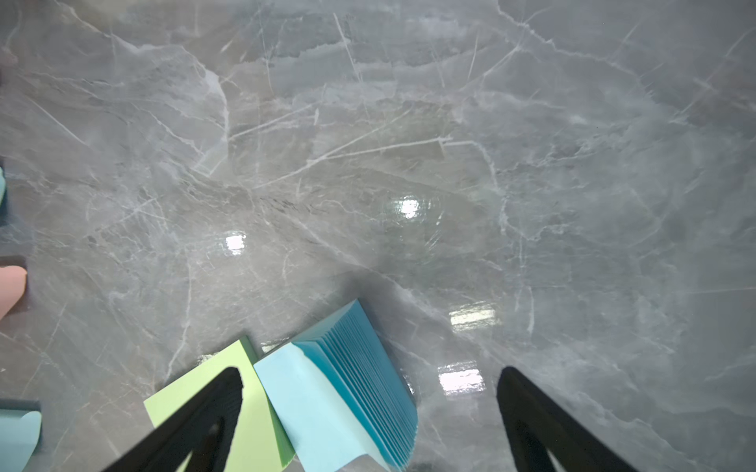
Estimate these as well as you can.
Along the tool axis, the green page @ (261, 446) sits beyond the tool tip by 3 cm.
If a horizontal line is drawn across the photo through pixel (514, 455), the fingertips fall above it.
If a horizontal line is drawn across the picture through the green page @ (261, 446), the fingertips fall above it.
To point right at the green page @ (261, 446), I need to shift 7 cm to the left and 10 cm down.
